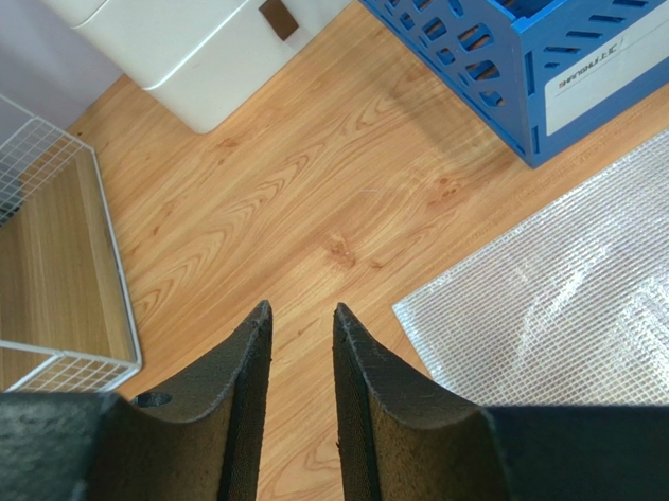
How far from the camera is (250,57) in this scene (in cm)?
43.0

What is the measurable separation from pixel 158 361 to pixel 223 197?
160 millimetres

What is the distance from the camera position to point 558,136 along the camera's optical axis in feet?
0.95

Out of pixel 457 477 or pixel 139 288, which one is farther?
pixel 139 288

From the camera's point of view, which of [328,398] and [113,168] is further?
[113,168]

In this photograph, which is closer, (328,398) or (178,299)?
(328,398)

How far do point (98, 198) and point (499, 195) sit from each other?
417 mm

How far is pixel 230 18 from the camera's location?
0.40 metres

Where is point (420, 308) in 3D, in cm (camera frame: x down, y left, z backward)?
(3.9, -5.7, -31.2)

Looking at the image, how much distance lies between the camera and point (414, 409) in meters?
0.07

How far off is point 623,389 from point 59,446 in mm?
288

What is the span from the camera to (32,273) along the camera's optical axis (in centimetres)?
49.8

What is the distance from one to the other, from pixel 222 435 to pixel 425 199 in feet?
0.97

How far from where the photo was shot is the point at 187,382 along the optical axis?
81 millimetres

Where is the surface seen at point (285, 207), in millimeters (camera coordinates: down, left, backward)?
(-37, 42, -392)

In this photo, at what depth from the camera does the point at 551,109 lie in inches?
10.41

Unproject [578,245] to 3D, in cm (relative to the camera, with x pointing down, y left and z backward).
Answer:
(-0.3, -14.7, -28.6)

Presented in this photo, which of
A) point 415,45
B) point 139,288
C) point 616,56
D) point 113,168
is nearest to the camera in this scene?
point 616,56

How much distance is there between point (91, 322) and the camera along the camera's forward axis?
424mm

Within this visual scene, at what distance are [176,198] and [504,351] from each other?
0.33 meters

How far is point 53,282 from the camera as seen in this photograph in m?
0.47

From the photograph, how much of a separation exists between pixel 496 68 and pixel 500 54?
22 mm

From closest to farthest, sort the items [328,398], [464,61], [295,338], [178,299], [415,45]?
1. [464,61]
2. [328,398]
3. [295,338]
4. [415,45]
5. [178,299]
